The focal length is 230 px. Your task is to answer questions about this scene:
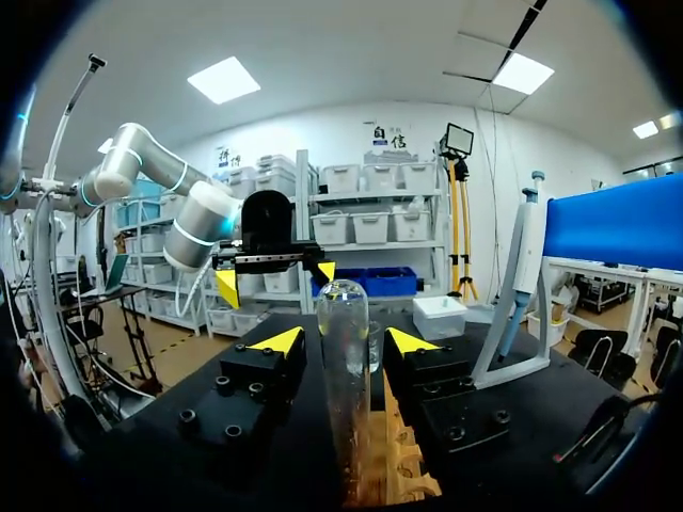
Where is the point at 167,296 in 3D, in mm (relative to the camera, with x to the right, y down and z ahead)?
(-2400, 629, 2267)

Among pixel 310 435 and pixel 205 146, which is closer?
pixel 310 435

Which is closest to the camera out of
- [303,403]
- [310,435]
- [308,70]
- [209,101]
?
[310,435]

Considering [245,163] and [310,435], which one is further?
[245,163]

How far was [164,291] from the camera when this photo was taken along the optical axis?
7.881 ft

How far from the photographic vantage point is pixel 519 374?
0.235 meters

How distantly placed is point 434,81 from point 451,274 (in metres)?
1.982

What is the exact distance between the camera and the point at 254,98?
1.990m

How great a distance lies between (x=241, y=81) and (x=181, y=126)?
4.333 feet

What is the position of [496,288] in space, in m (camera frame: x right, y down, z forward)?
(1.711, 0.448, 2.118)

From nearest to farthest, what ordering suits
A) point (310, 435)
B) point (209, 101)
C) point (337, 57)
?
point (310, 435), point (337, 57), point (209, 101)

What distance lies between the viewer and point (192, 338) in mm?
1895

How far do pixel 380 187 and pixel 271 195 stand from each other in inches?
64.31

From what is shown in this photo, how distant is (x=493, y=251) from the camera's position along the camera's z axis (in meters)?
2.127

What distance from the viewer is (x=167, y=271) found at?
2371 mm

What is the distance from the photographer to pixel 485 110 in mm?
2085

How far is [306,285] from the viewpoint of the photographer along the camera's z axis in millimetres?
1856

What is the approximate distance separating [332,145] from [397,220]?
1259 millimetres

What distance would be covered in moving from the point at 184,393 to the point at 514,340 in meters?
0.631

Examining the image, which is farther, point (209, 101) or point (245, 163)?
point (245, 163)

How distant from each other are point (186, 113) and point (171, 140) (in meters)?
0.846

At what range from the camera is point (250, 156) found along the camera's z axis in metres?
2.467

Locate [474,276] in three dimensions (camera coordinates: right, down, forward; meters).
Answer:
(1.392, 0.300, 2.153)
